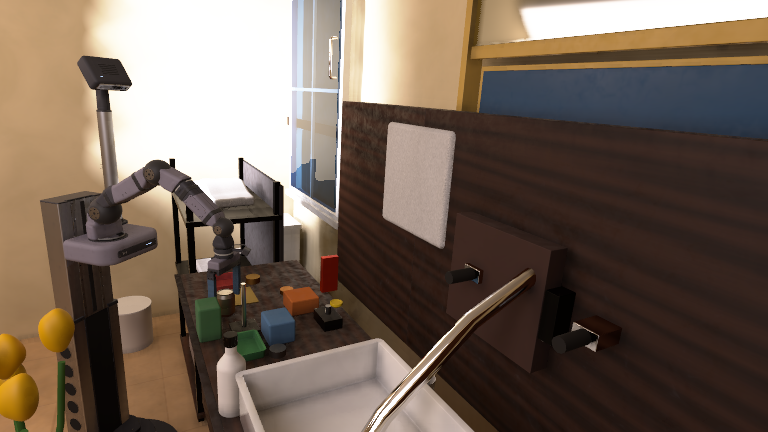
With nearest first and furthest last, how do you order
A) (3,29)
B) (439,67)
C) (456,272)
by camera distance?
(456,272) < (439,67) < (3,29)

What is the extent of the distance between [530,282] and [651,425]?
1.220 feet

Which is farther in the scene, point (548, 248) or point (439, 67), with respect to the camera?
point (439, 67)

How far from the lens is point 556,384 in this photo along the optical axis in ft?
3.674

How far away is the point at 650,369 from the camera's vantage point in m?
0.906

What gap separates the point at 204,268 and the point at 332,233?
0.803m

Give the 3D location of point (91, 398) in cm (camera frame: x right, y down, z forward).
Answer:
(-121.8, 76.0, 182.9)

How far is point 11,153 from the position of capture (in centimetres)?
259.9

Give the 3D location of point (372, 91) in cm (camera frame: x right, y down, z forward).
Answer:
(-5.9, -64.3, 226.9)

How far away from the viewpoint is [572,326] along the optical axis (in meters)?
0.969

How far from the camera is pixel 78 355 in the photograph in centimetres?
174.3

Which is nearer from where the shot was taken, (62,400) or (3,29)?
(62,400)

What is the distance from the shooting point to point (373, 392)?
1.230 metres

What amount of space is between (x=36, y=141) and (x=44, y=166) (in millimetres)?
153

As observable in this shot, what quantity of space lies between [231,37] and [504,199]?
8.365 ft

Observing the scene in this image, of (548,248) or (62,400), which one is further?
(62,400)

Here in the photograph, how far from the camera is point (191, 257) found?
2027 millimetres

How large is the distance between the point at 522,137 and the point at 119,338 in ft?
6.128

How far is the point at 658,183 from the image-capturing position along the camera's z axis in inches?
34.00

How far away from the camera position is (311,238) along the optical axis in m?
3.246

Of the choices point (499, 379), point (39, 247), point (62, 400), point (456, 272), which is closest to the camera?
point (456, 272)

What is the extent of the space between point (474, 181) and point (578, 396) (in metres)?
0.635

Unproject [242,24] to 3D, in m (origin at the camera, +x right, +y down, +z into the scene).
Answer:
(-0.975, -1.320, 3.028)
